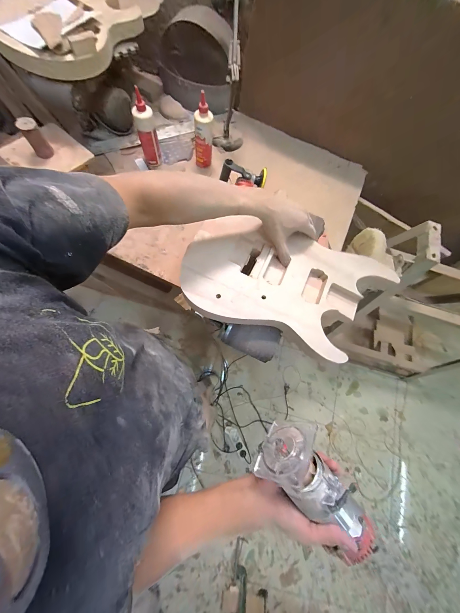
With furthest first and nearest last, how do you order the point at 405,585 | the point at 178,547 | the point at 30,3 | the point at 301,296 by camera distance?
the point at 405,585 → the point at 30,3 → the point at 301,296 → the point at 178,547

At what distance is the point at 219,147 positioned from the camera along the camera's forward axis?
95.5 cm

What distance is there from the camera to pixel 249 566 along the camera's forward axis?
43.61 inches

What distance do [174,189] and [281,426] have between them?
400mm

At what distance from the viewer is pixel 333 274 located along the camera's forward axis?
0.484 meters

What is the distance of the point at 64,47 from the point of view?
0.547 metres

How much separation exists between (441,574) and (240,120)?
2.474m

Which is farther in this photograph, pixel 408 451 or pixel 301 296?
pixel 408 451

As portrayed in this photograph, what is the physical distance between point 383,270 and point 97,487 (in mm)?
578

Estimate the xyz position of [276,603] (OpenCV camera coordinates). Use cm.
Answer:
(22.8, 144.3, 108.8)

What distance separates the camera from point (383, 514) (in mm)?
1210

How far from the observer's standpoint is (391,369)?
141.6 cm

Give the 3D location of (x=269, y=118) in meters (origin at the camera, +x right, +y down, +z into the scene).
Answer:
(0.175, -0.836, 0.994)

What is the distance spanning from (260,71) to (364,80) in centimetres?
37.3

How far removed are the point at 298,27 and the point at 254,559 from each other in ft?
7.210

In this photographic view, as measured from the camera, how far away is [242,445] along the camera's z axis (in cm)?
123.3

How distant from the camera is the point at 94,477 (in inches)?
6.87

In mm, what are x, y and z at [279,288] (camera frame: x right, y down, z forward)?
(101, -36, 455)

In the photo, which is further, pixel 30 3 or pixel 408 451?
pixel 408 451

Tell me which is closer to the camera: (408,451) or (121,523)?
(121,523)

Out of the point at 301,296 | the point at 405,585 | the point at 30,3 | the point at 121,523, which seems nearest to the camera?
the point at 121,523

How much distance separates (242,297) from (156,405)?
0.239 meters

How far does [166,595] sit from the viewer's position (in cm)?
106.2
